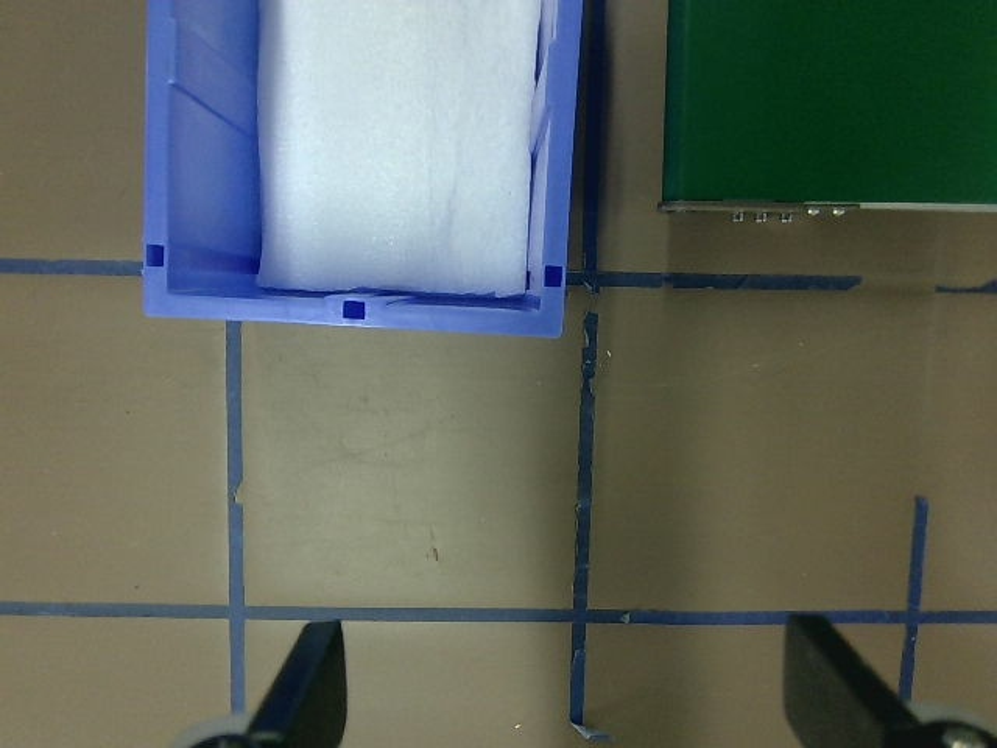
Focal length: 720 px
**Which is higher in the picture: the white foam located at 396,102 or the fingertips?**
The white foam located at 396,102

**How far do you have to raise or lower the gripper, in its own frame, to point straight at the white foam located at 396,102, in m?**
Up by 0.192 m

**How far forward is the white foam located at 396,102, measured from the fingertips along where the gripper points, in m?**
0.303 m

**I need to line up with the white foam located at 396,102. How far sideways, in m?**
Left by 0.080 m

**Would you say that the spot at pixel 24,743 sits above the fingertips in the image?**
No

